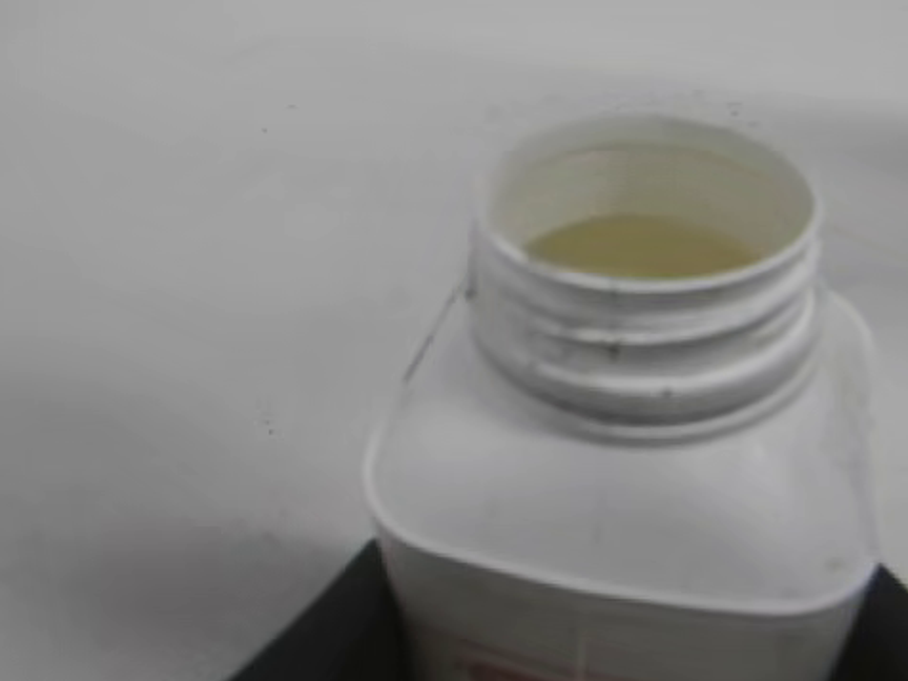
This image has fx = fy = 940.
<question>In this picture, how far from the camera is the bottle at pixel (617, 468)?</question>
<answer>~9.4cm</answer>
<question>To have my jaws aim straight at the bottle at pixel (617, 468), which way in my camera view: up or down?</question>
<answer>up</answer>
